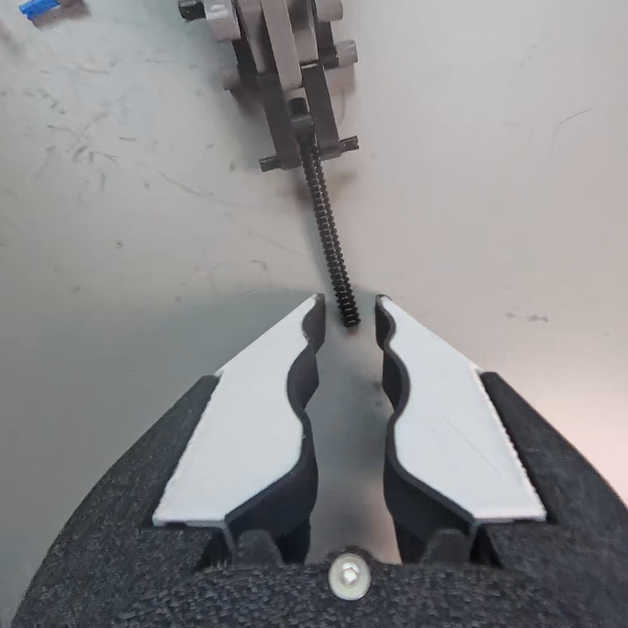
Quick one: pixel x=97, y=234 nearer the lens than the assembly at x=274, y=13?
no
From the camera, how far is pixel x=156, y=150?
Approximately 17.3 centimeters.
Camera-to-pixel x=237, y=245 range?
Its depth is about 16.5 centimeters.
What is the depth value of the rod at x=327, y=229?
I'd estimate 15.0 centimeters.
